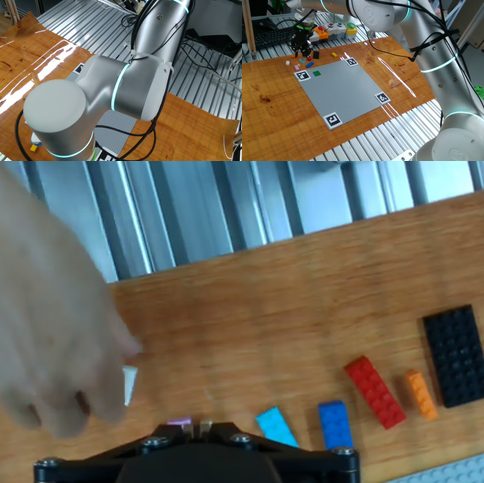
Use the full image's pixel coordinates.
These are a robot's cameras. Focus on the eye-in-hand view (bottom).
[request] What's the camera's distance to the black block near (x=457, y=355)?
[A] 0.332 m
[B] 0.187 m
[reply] [A]
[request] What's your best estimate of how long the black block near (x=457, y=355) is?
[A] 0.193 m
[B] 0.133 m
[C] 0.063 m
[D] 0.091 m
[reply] [C]
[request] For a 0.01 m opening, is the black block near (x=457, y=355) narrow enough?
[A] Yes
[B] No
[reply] [B]
